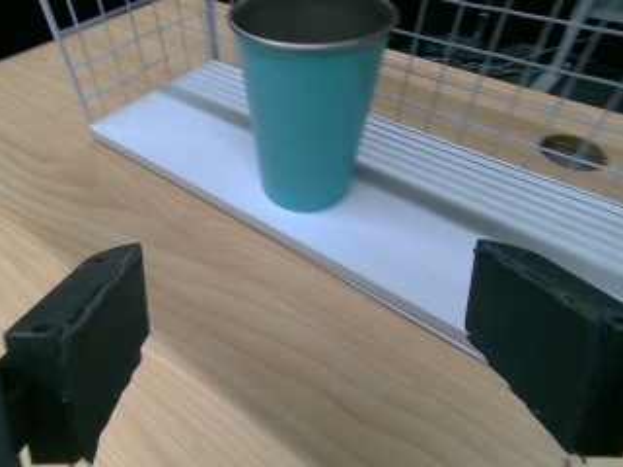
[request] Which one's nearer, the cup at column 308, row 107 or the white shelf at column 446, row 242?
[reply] Looks like the cup.
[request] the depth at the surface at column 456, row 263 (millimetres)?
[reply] 261 millimetres.
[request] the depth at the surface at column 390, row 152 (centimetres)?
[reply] About 34.0 centimetres.
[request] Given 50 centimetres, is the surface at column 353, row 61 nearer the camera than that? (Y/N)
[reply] Y
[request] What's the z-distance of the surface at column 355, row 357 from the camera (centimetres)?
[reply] I'd say 22.9 centimetres.
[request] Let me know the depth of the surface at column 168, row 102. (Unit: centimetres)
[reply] That's 37.9 centimetres.
